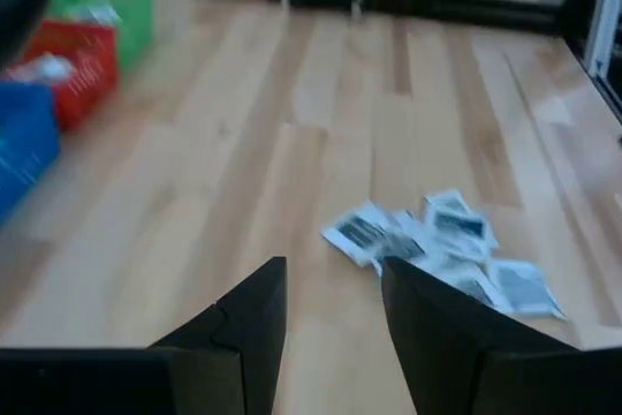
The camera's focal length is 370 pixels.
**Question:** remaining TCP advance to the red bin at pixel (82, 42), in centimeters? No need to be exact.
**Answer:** 32 cm.

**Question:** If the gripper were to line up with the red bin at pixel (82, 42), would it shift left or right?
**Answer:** Left.

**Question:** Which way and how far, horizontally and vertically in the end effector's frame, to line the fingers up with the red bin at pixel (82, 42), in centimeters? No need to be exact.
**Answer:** Left 24 cm, up 9 cm.

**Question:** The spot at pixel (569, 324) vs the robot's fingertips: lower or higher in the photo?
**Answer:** Lower.

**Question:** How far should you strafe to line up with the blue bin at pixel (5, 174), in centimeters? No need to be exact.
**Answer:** Left 23 cm.

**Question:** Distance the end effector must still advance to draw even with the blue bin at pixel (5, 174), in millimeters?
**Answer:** 163 mm.

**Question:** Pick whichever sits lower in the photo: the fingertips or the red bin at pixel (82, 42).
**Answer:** The fingertips.

